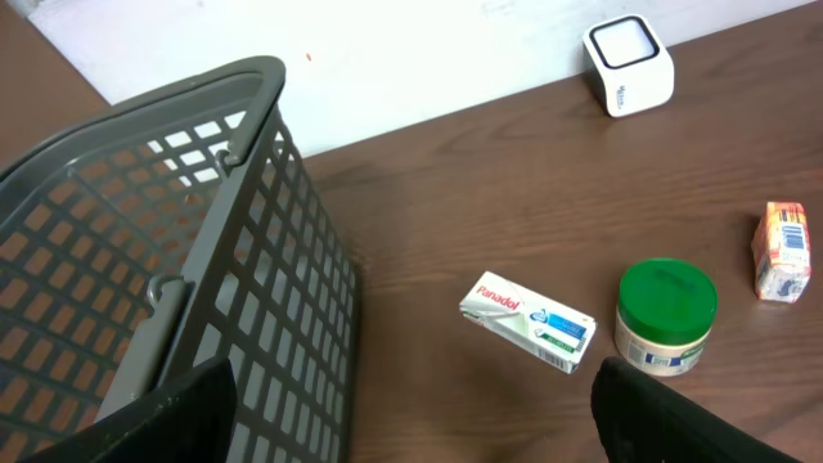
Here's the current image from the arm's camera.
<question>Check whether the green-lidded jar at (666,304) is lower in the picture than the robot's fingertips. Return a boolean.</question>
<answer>False.</answer>
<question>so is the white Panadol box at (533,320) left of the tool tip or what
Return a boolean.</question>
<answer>False</answer>
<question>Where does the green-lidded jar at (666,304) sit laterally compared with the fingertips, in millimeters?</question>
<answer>Right by 186 mm.</answer>
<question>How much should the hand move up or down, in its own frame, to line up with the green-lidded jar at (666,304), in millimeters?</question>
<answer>Down by 111 mm.</answer>
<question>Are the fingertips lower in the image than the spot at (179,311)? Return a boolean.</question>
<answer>True.</answer>
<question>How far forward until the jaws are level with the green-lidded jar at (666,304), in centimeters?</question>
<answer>Around 18.1 cm.</answer>
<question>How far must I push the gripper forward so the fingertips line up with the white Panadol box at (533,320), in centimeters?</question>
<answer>Around 24.1 cm.</answer>
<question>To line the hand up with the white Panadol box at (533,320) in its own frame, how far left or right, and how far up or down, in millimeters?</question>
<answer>Right by 110 mm, down by 173 mm.</answer>
